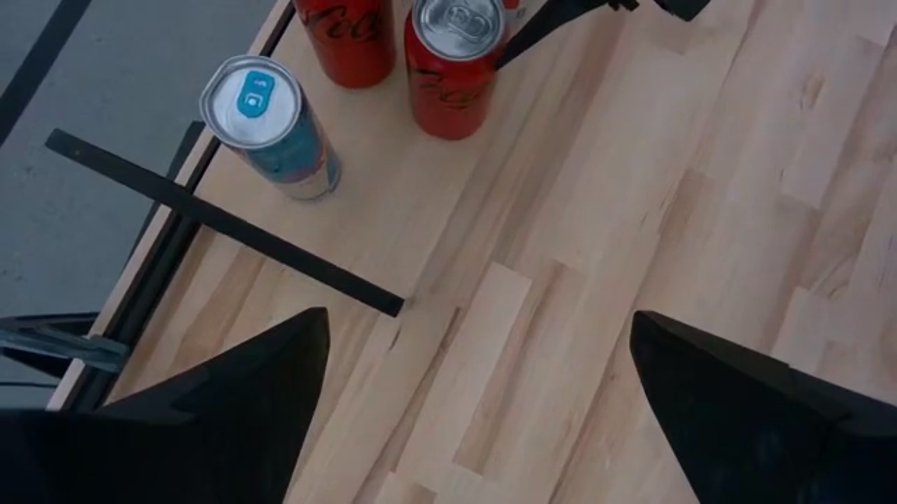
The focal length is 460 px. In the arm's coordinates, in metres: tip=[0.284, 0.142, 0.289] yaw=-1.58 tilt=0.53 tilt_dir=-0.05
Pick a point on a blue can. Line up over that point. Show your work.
Blue can: at (266, 119)
Where the gripper would land: (458, 338)
Offset right in the picture: about -0.106 m
Offset up in the picture: about 0.113 m
Picture right, in the arm's axes = (cos(yaw), sin(yaw)) = (cos(-1.58), sin(-1.58)) = (-0.009, -1.000)
Picture up, in the arm's axes = (-sin(yaw), cos(yaw)) = (1.000, -0.009)
Move = offset right * picture right + offset up * picture up = -0.106 * (-0.009, -1.000) + 0.113 * (1.000, -0.009) = (0.114, 0.105) m
Goal = tip + move = (0.284, 0.142) + (0.114, 0.105) = (0.398, 0.247) m
Length of the move = sqrt(0.114^2 + 0.105^2) = 0.155 m
Lined up to begin with (within 0.02 m)? 0.155 >= 0.02, so no
